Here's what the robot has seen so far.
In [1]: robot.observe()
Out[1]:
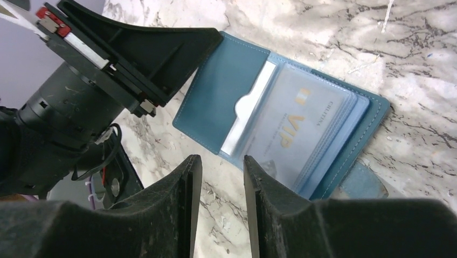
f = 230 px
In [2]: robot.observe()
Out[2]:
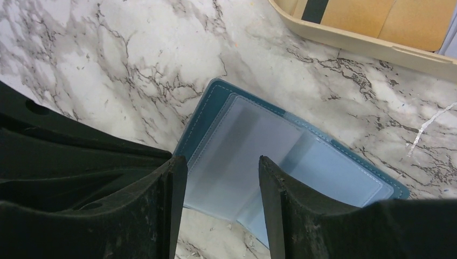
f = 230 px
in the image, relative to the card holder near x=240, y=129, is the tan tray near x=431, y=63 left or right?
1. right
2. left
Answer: 1. right
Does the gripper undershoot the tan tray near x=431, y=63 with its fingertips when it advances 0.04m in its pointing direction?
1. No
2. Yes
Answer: 1. No
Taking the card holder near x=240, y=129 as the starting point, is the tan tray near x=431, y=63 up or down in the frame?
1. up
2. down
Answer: 1. up
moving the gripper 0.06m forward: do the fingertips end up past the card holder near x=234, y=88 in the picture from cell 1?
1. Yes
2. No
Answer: 2. No
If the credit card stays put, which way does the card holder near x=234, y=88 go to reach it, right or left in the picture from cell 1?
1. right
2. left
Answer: 1. right
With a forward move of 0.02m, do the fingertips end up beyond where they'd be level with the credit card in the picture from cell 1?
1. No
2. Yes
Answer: 1. No
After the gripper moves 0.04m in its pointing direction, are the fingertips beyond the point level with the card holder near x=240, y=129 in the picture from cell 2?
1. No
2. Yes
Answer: 2. Yes
